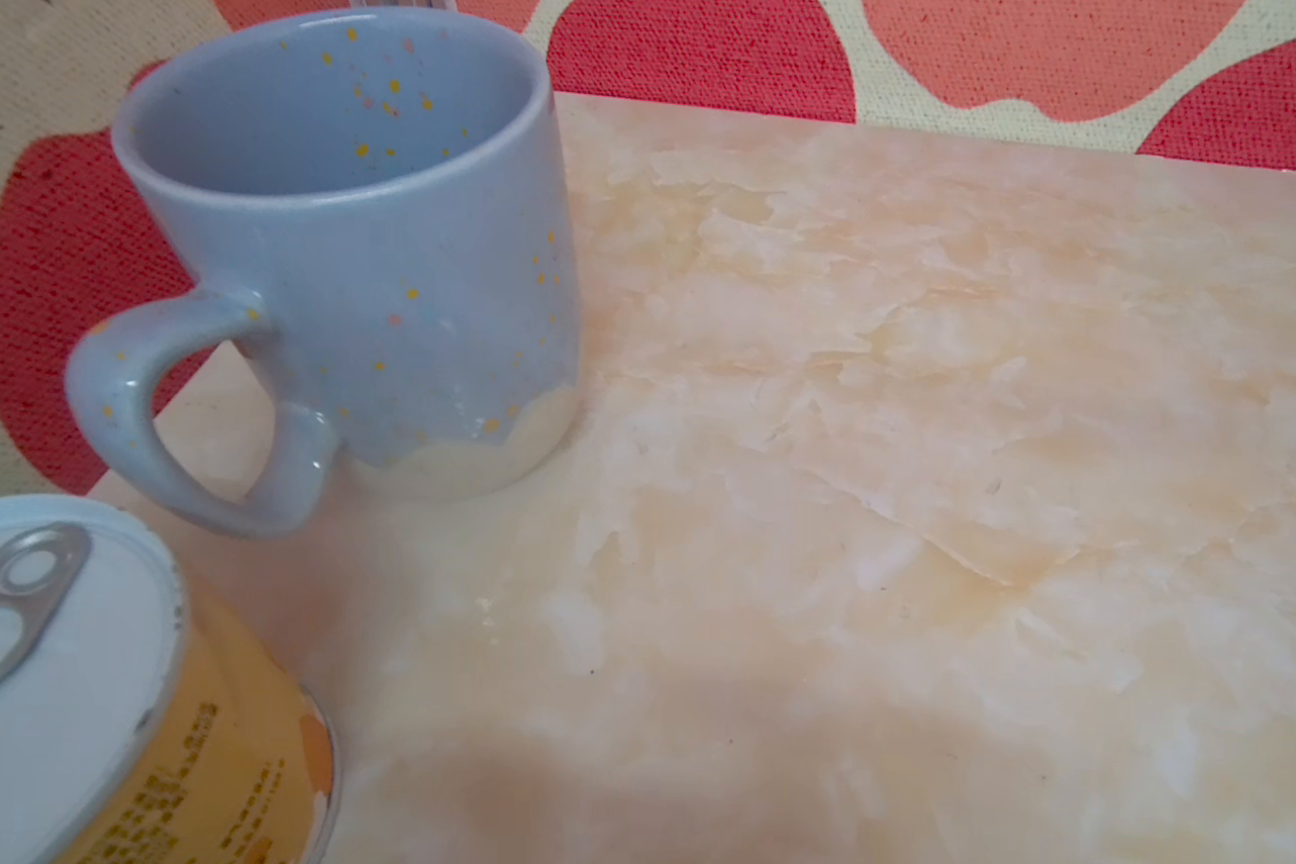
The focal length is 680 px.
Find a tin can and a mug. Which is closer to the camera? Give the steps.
Tin can: at (48, 756), depth ~ 9.9 cm
Mug: at (344, 150), depth ~ 19.0 cm
Depths: 9.9 < 19.0
Closer: tin can
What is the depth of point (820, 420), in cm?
22.7
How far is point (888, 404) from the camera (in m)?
0.23
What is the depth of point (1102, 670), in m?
0.18
